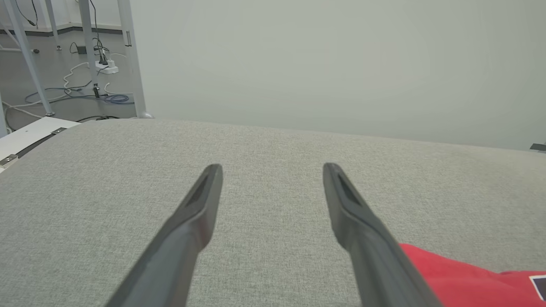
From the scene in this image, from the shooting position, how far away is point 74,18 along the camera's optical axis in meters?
2.35

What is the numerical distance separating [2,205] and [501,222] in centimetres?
57.6

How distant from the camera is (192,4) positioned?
0.56 m

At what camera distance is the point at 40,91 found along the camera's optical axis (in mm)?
1061

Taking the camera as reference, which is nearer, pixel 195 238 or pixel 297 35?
pixel 195 238

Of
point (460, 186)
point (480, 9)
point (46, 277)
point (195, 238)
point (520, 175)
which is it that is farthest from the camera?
point (480, 9)

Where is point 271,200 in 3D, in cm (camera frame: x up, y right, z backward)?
(-5.3, -0.2, -29.4)

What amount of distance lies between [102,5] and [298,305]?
2928mm

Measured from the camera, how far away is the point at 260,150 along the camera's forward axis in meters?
0.38

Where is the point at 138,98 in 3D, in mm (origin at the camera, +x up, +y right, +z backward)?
(151, -370, -680)

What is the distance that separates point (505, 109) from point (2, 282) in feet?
3.35

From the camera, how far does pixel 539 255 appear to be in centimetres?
27.3

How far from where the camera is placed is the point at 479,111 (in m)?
0.70

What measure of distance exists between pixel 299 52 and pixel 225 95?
0.22 meters

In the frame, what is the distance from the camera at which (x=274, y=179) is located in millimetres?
325

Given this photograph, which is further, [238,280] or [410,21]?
[410,21]

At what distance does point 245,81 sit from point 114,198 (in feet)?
1.52

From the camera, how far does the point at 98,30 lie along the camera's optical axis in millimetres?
2342

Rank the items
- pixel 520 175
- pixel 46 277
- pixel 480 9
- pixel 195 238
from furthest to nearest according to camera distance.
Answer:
pixel 480 9, pixel 520 175, pixel 46 277, pixel 195 238

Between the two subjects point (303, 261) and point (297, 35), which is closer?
point (303, 261)

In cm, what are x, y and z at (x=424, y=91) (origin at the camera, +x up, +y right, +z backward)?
(16.1, 39.1, -67.0)

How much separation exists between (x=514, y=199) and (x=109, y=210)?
51.9 centimetres

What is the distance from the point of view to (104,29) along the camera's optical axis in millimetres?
2332
